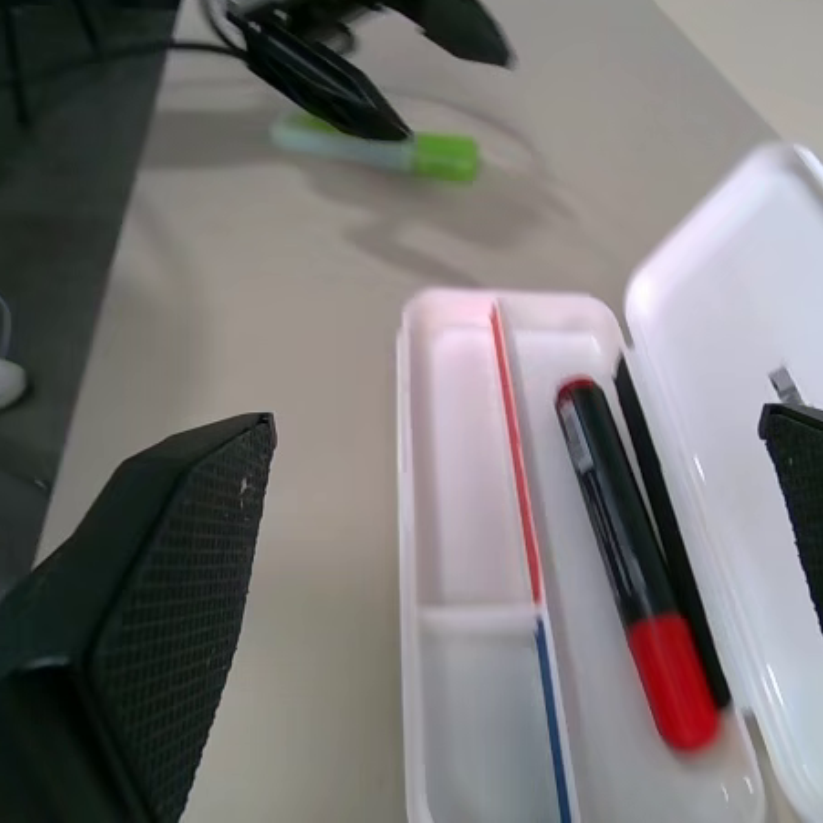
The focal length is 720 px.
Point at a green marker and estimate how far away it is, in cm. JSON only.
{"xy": [449, 157], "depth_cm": 37.6}
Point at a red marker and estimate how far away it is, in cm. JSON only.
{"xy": [661, 641], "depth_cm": 20.7}
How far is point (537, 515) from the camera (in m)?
0.246
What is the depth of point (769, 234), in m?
0.247
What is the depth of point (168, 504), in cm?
6.8
